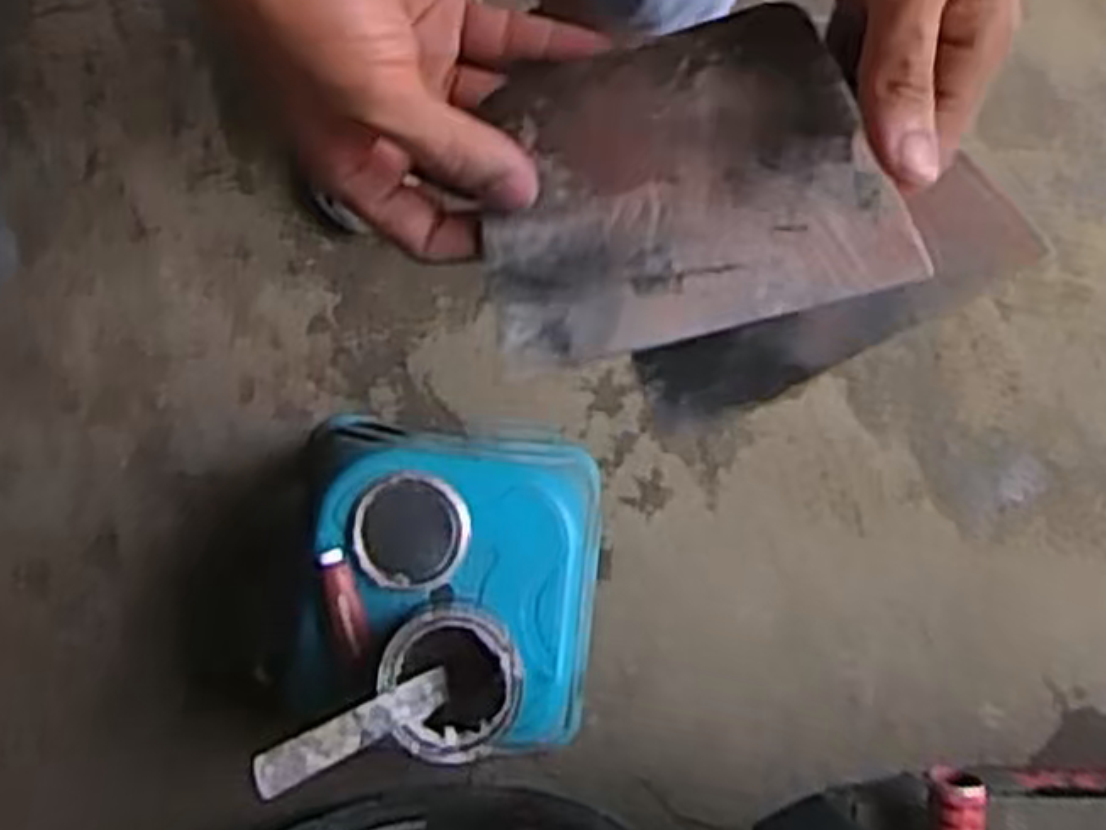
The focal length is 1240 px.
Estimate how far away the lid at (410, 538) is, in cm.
102.9
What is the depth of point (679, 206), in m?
0.408
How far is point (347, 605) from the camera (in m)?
0.996
